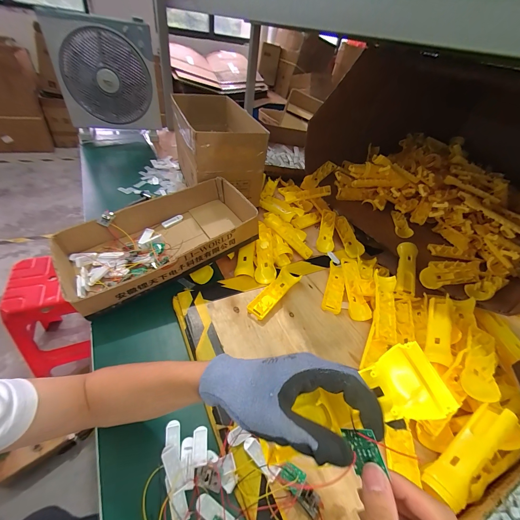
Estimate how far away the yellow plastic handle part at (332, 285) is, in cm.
63.0
